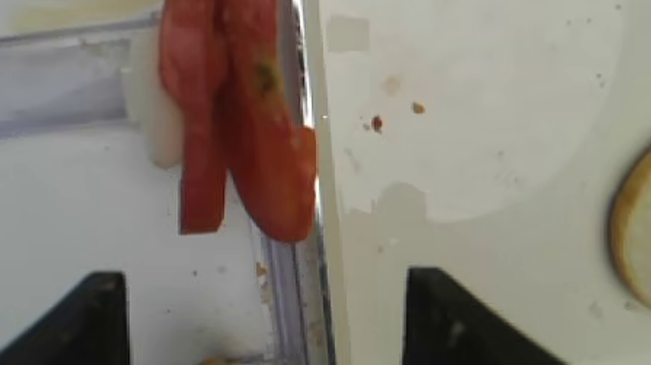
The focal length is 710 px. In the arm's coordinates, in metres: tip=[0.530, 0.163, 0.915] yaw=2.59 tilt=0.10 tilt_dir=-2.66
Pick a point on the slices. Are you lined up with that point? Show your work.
Slices: pixel (233, 82)
Going straight down, the gripper lands at: (247, 171)
Gap right in the image: about -0.004 m
Gap up in the image: about 0.025 m
Image right, in the arm's axes = (cos(yaw), sin(yaw)) = (cos(2.59), sin(2.59)) = (-0.852, 0.524)
Image up, in the arm's axes = (-sin(yaw), cos(yaw)) = (-0.524, -0.852)
Move = gap right * image right + gap up * image up = -0.004 * (-0.852, 0.524) + 0.025 * (-0.524, -0.852) = (-0.010, -0.023) m
Goal = tip + move = (0.530, 0.163) + (-0.010, -0.023) = (0.520, 0.140) m
Distance to move = sqrt((-0.010)^2 + (-0.023)^2) = 0.025 m
Lined up (within 0.02 m)? 0.025 >= 0.02, so no
